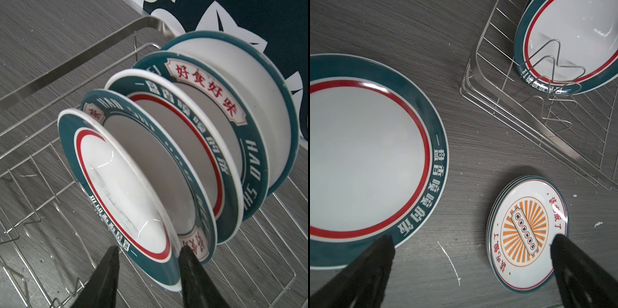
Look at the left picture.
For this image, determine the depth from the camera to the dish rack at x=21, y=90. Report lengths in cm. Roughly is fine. 27
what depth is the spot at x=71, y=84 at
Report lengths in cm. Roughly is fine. 29
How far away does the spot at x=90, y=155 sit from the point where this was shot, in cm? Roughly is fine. 18
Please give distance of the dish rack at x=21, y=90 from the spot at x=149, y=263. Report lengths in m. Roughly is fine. 0.30
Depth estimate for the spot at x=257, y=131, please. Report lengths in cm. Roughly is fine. 12
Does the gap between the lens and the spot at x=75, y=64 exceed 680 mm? no
